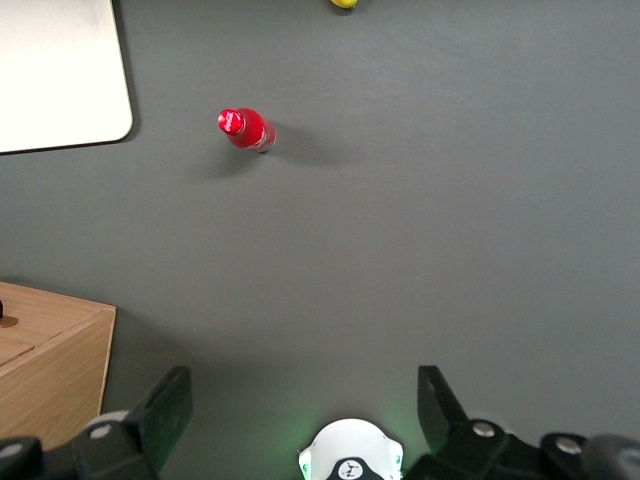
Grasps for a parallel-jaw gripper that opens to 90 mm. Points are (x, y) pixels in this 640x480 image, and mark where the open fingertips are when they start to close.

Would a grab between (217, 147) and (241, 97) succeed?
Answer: Yes

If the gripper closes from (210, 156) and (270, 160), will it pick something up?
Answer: No

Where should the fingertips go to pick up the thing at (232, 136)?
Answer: [[216, 142], [261, 114]]

